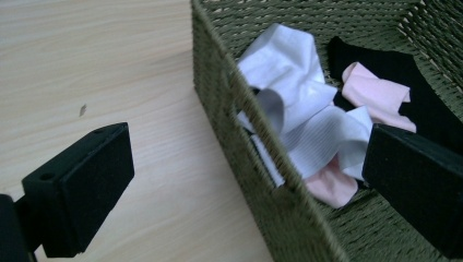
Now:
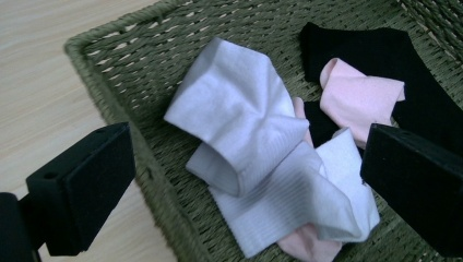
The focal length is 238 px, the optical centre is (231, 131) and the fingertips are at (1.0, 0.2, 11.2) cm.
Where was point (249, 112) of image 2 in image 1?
[296, 70]
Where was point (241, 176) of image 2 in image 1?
[287, 111]
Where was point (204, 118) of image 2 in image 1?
[260, 75]
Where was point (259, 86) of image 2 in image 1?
[305, 54]
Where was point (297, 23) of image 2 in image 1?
[327, 33]
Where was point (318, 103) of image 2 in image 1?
[340, 91]
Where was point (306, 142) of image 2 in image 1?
[333, 105]
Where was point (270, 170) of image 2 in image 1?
[305, 119]
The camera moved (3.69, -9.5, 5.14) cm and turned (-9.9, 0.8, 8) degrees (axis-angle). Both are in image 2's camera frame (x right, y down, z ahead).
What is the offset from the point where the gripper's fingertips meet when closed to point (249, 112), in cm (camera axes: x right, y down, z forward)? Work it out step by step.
Same point in image 1: (296, 70)
Lens distortion: small
With the camera's turn undone = (296, 70) rotated by (9.9, -0.8, -8) degrees = (284, 15)
Disparity in y = 15 - 112 = -97 px
Pixels from centre = 15 - 131 = -116 px
Depth = (focal length · move down - pixels from centre · move ahead) / disparity = (238 · (-9.5) - (-116) · 5.14) / (-97) = (-2261 - (-596.24)) / (-97) = -1664.76 / (-97) = 17.2 cm
Right of the camera = (x - centre x) · depth / focal length = (249 - 231) · 17.2 / 238 = 1.3 cm
Down from the camera = (y - centre y) · depth / focal length = (112 - 131) · 17.2 / 238 = -1.4 cm
From the fingertips = (right, down, depth) - fingertips = (1.3, -1.4, 17.2) - (1.0, 0.2, 11.2) = (0.3, -1.6, 6.0) cm
Would the fingertips close on that exact spot? no
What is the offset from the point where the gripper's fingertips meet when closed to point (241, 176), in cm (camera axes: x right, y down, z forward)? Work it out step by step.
Same point in image 1: (287, 111)
Lens distortion: small
With the camera's turn undone = (287, 111) rotated by (9.9, -0.8, -8) degrees = (279, 61)
Disparity in y = 61 - 176 = -115 px
Pixels from centre = 61 - 131 = -70 px
Depth = (focal length · move down - pixels from centre · move ahead) / disparity = (238 · (-9.5) - (-70) · 5.14) / (-115) = (-2261 - (-359.8)) / (-115) = -1901.2 / (-115) = 16.5 cm
Right of the camera = (x - centre x) · depth / focal length = (241 - 231) · 16.5 / 238 = 0.7 cm
Down from the camera = (y - centre y) · depth / focal length = (176 - 131) · 16.5 / 238 = 3.1 cm
From the fingertips = (right, down, depth) - fingertips = (0.7, 3.1, 16.5) - (1.0, 0.2, 11.2) = (-0.3, 2.9, 5.3) cm
Would the fingertips close on that exact spot? no
